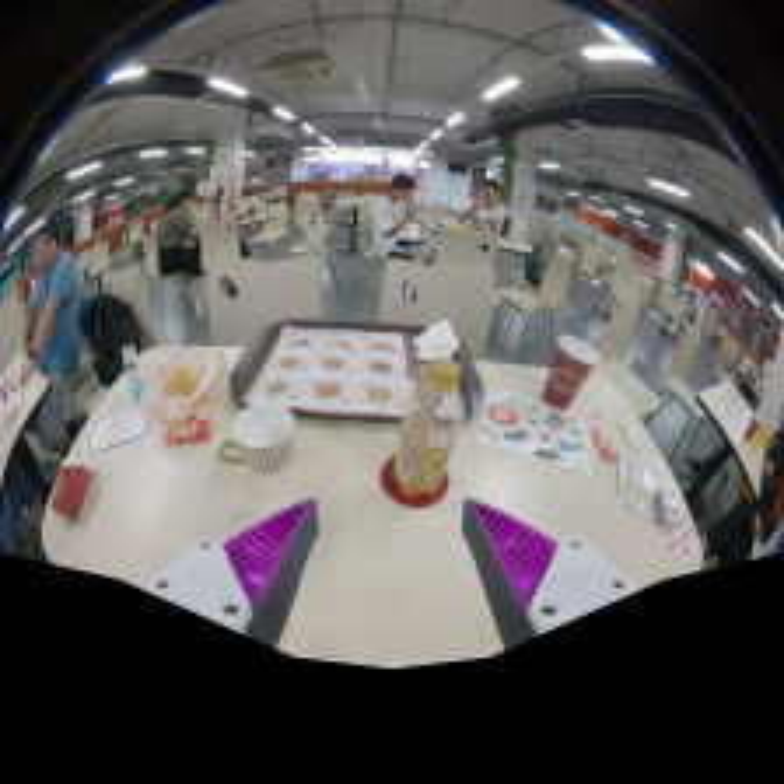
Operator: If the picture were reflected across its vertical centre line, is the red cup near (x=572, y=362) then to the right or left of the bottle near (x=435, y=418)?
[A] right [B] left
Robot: [B] left
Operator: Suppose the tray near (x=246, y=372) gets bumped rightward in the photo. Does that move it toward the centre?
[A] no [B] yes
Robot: [B] yes
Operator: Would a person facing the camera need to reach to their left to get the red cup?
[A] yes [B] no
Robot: [A] yes
